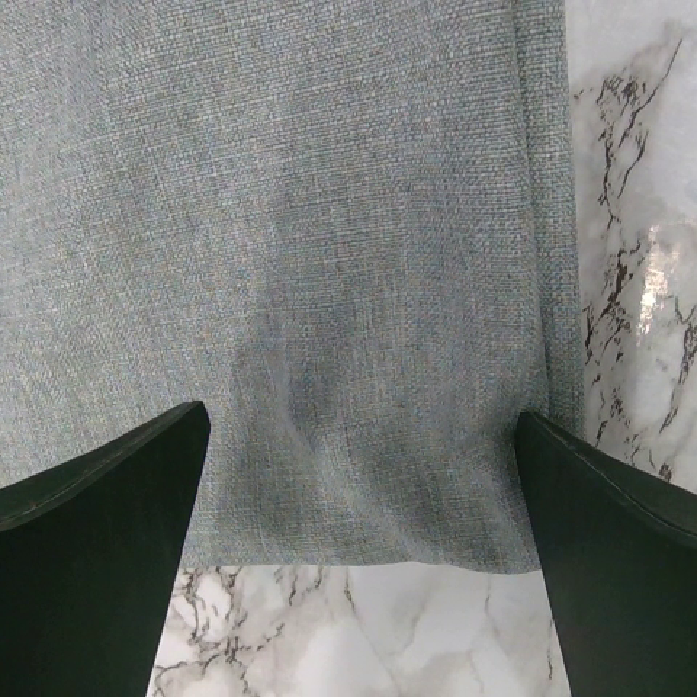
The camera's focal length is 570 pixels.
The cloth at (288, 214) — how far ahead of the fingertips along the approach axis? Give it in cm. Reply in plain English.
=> Still 3.7 cm.
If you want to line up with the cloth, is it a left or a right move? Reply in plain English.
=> left
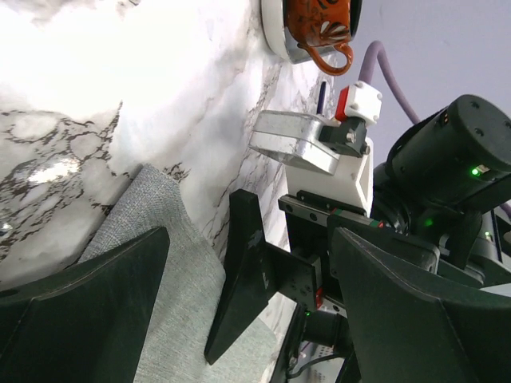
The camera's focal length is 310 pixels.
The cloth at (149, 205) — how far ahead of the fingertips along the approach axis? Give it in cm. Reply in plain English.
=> Still 0.5 cm.
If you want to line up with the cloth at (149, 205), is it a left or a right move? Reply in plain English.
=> left
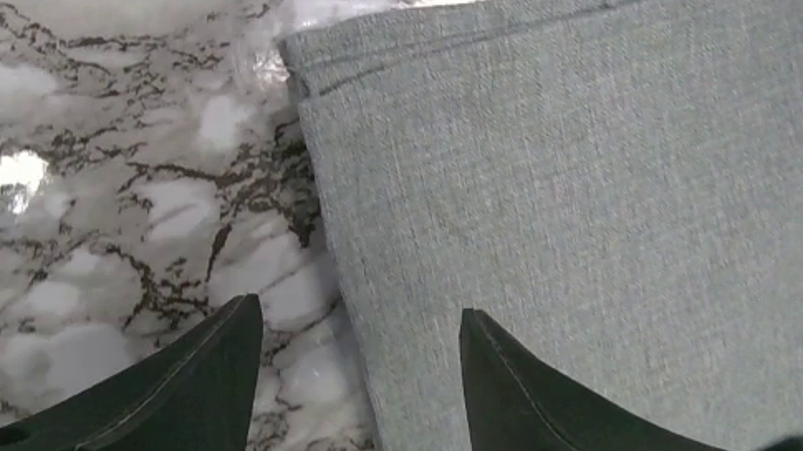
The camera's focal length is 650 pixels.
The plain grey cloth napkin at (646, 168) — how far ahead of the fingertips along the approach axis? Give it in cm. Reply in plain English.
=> Still 7.8 cm.
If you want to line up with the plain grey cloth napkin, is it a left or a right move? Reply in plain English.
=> right
